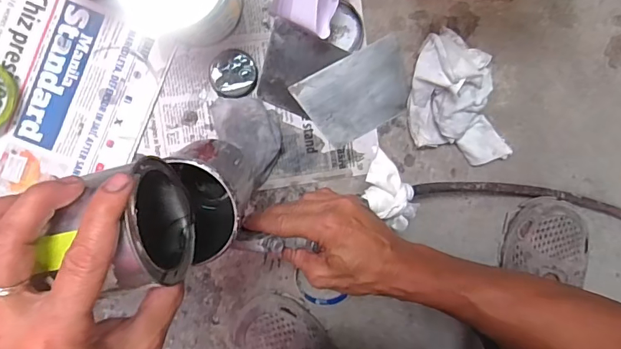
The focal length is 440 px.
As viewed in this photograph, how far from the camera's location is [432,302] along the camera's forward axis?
1.201ft

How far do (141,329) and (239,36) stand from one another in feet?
1.249

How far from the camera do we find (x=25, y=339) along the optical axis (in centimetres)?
20.7

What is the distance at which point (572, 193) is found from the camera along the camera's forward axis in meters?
0.587

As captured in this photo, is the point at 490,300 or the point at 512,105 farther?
the point at 512,105

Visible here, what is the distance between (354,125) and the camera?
0.563 metres

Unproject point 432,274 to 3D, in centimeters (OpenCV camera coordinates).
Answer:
(10.1, 8.2, 37.1)

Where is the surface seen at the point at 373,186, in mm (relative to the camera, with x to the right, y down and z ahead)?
(69, 12, 480)

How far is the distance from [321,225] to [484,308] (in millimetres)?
141

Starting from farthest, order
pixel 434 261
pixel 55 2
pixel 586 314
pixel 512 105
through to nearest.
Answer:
pixel 512 105 → pixel 55 2 → pixel 434 261 → pixel 586 314

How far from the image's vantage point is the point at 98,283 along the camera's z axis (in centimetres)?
21.7

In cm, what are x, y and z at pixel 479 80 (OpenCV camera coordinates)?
(20.4, -11.4, 52.2)

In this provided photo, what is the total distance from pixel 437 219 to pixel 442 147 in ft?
0.323

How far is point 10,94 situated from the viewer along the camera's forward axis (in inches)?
20.46

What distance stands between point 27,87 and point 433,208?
1.727 ft

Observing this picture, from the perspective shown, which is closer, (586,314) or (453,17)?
(586,314)

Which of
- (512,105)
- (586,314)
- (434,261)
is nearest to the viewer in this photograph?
(586,314)

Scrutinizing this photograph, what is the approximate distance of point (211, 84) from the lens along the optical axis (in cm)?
53.9

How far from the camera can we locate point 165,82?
536 millimetres

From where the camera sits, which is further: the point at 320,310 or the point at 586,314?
the point at 320,310

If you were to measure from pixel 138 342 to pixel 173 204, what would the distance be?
8.2 cm

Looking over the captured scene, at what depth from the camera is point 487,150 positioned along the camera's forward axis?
1.868 feet

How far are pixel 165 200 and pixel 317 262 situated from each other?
0.156 metres
